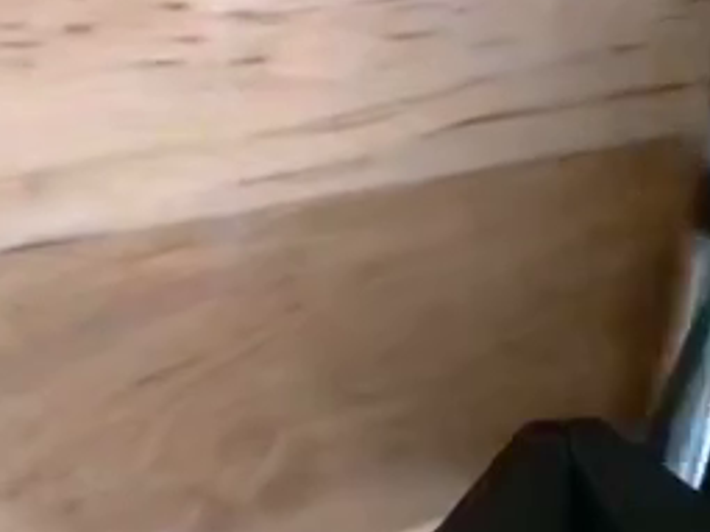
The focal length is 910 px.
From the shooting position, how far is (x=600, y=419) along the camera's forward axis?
0.10 m

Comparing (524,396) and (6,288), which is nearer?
(6,288)

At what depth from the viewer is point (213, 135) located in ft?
0.24

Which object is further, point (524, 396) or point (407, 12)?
point (524, 396)

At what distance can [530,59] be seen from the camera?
0.260 ft

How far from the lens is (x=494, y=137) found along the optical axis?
8.2 cm

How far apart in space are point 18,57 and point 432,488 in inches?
2.38

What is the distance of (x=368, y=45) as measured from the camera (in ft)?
0.24

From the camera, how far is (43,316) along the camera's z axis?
0.08 m

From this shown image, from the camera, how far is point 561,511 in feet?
0.25

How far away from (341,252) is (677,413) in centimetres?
4.7

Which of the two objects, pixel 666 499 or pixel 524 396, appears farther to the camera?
pixel 524 396

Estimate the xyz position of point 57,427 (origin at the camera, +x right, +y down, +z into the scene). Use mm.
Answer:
(-25, 14, 83)

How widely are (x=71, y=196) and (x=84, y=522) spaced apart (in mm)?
33

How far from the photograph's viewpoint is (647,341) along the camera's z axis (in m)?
0.10

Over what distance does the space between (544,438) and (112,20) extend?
59mm

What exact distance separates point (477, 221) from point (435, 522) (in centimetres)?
3.8

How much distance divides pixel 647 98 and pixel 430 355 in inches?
1.30

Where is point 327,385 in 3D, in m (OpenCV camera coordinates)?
(-0.002, 0.012, 0.089)

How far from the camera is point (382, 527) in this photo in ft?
0.33

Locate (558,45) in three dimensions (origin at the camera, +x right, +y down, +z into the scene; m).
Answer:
(0.018, -0.020, 0.079)
